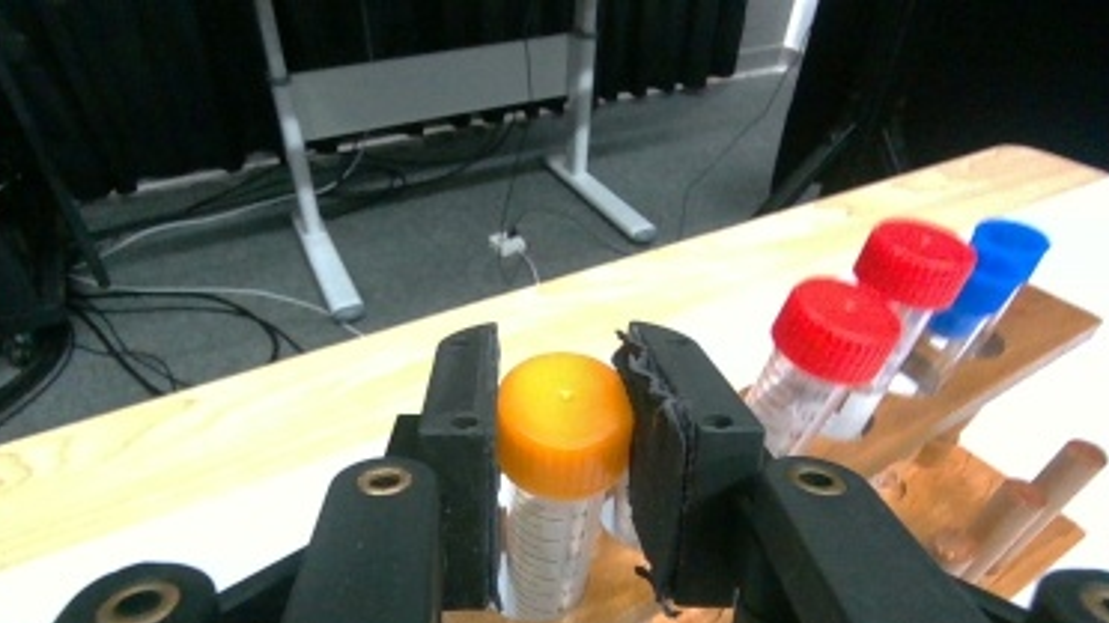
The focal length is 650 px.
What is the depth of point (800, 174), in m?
1.412
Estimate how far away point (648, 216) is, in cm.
167.8
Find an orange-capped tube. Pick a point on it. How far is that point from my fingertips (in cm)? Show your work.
Where the fingertips would meet: pixel (555, 401), depth ≈ 11.4 cm
Orange-capped tube: pixel (561, 427), depth ≈ 9.2 cm
Forward = object depth − fingertip depth = 9.2 − 11.4 = -2.2 cm
Right of the fingertips ≈ -0.1 cm
Down from the fingertips ≈ 0.2 cm
Distance = √(forward² + right² + down²) = √((-2.2)² + (-0.1)² + 0.2²) = 2.2 cm
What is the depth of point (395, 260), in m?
1.547
